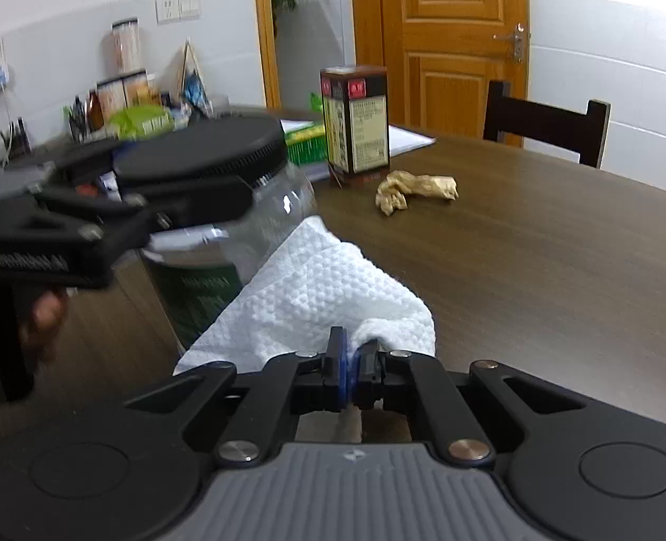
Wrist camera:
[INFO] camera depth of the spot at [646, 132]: 50.9 inches
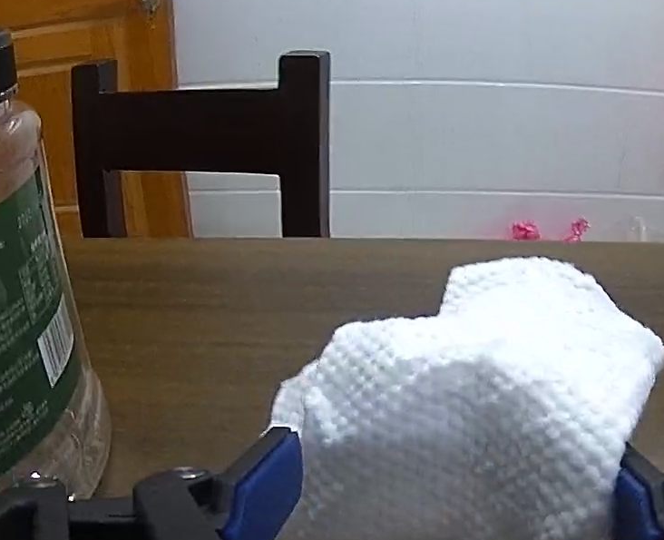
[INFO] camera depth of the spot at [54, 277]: 8.3 inches
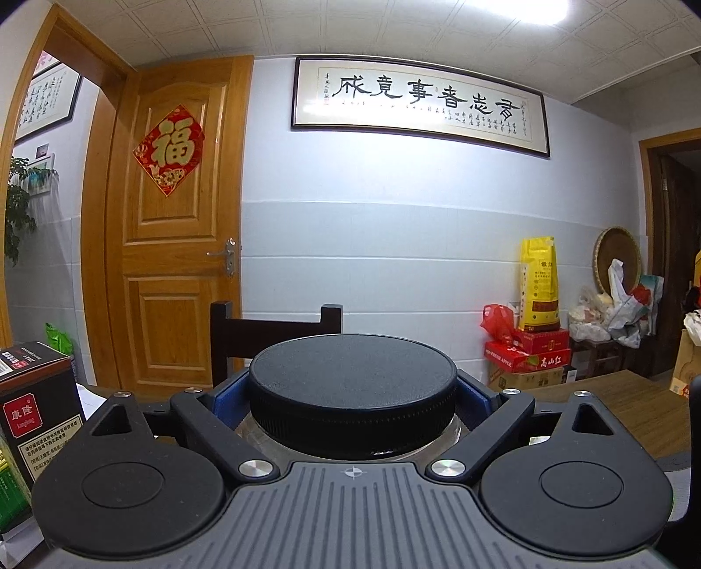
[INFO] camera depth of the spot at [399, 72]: 63.2 inches
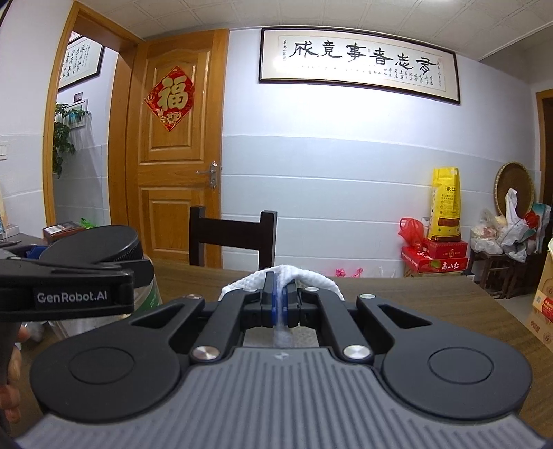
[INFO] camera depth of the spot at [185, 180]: 70.4 inches
